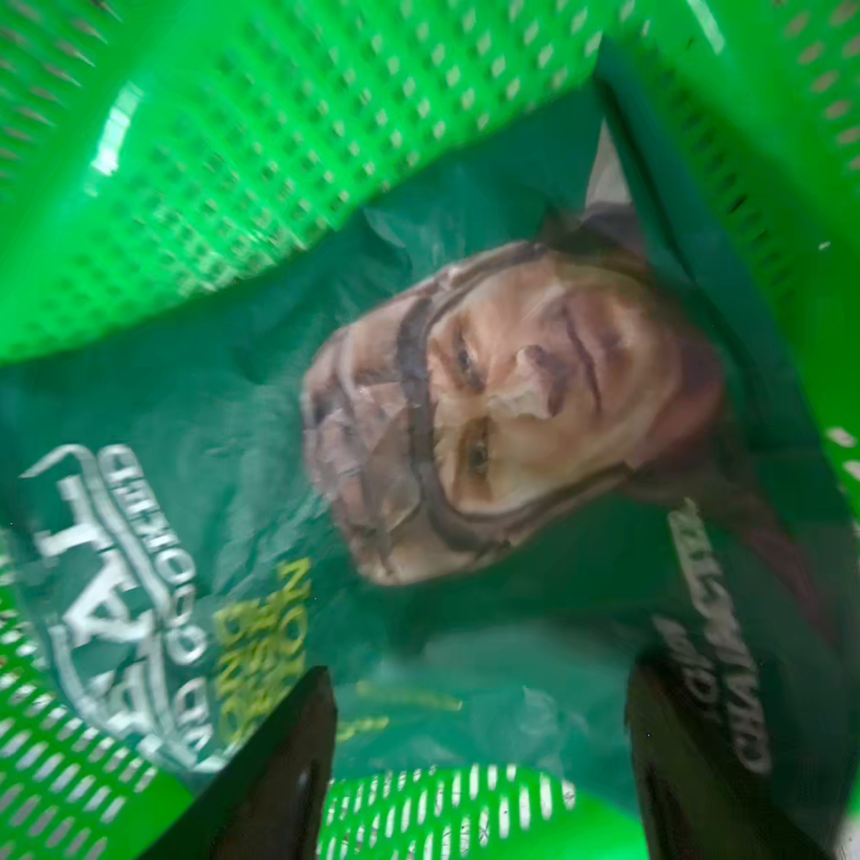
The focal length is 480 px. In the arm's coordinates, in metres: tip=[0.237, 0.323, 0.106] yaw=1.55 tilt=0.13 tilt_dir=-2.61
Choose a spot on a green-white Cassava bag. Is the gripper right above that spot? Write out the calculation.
Green-white Cassava bag: at (451, 467)
Going straight down, the gripper lands at: (505, 479)
Gap right in the image ≈ -0.013 m
Gap up in the image ≈ 0.027 m
Image right, in the arm's axes = (cos(yaw), sin(yaw)) = (cos(1.55), sin(1.55)) = (0.021, 1.000)
Image up, in the arm's axes = (-sin(yaw), cos(yaw)) = (-1.000, 0.021)
Move = gap right * image right + gap up * image up = -0.013 * (0.021, 1.000) + 0.027 * (-1.000, 0.021) = (-0.027, -0.012) m
Goal = tip + move = (0.237, 0.323) + (-0.027, -0.012) = (0.210, 0.311) m
Length of the move = sqrt((-0.027)^2 + (-0.012)^2) = 0.030 m
Lined up (within 0.02 m)? 0.030 >= 0.02, so no
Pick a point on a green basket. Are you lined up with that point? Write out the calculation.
Green basket: at (69, 163)
Going straight down, the gripper lands at: (505, 479)
Gap right in the image ≈ -0.129 m
Gap up in the image ≈ 0.096 m
Image right, in the arm's axes = (cos(yaw), sin(yaw)) = (cos(1.55), sin(1.55)) = (0.021, 1.000)
Image up, in the arm's axes = (-sin(yaw), cos(yaw)) = (-1.000, 0.021)
Move = gap right * image right + gap up * image up = -0.129 * (0.021, 1.000) + 0.096 * (-1.000, 0.021) = (-0.099, -0.127) m
Goal = tip + move = (0.237, 0.323) + (-0.099, -0.127) = (0.138, 0.196) m
Length of the move = sqrt((-0.099)^2 + (-0.127)^2) = 0.161 m
Lined up (within 0.02 m)? 0.161 >= 0.02, so no
